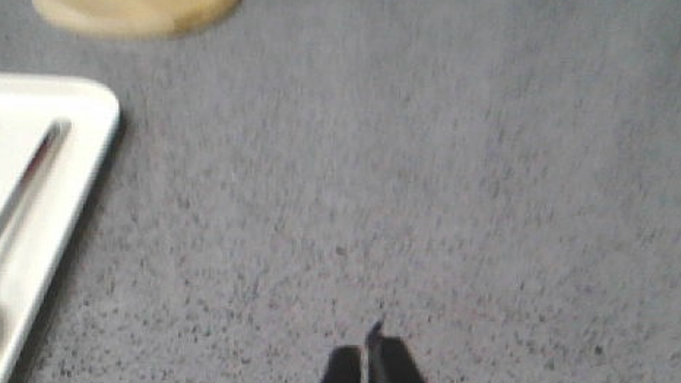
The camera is 24.6 cm above the countertop.
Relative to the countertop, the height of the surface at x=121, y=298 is 0.0 cm.
